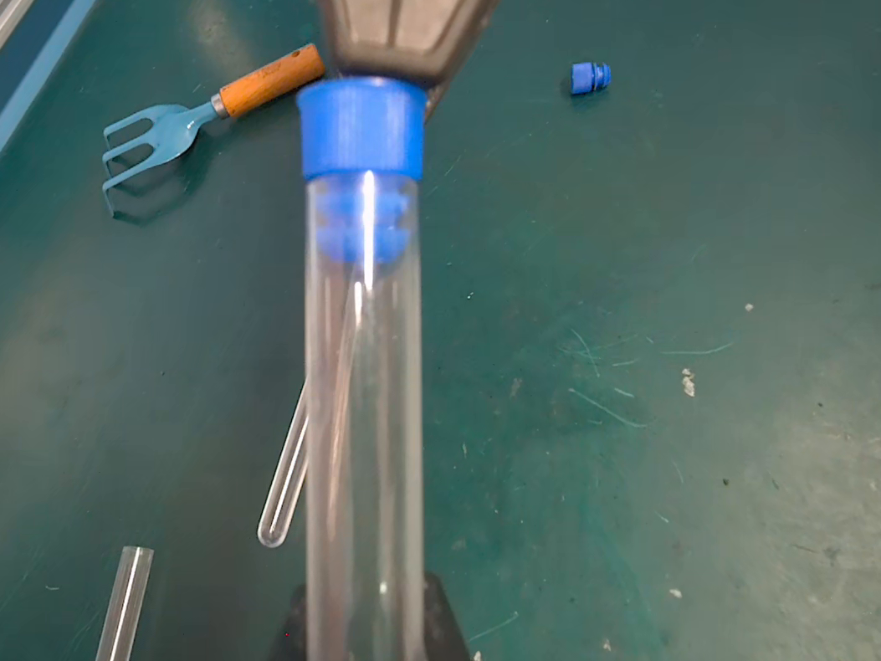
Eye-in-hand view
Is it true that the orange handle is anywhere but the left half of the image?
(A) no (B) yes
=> A
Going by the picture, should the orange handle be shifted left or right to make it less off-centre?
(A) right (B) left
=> A
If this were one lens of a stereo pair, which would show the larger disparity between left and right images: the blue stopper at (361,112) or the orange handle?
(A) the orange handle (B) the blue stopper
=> B
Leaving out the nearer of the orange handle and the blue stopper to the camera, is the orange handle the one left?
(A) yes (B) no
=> A
